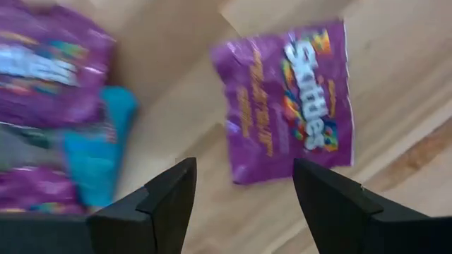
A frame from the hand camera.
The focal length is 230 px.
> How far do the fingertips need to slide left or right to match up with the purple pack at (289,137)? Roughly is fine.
3 cm right
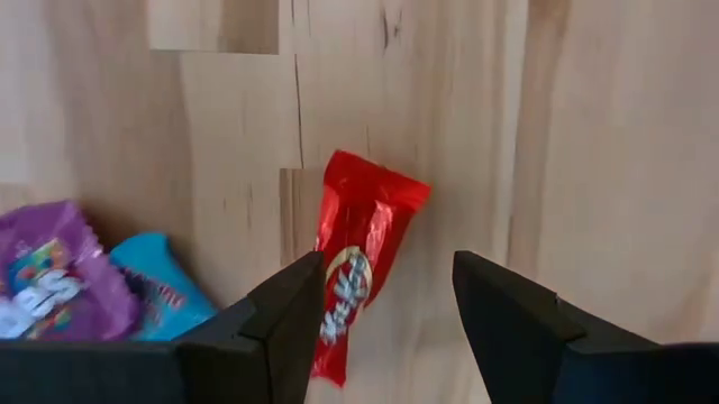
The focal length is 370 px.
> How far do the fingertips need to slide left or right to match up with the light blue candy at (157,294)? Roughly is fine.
9 cm left
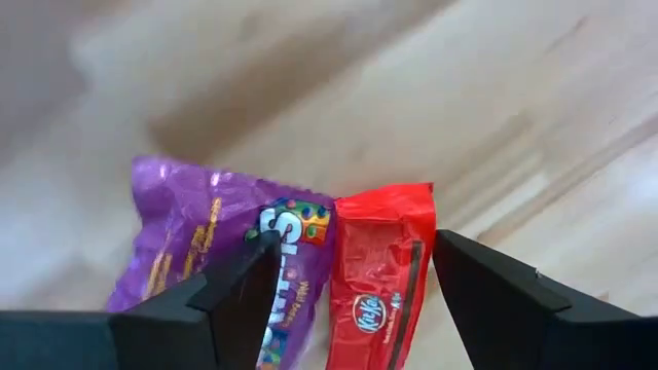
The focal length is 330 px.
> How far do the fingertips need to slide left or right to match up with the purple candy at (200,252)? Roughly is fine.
5 cm left
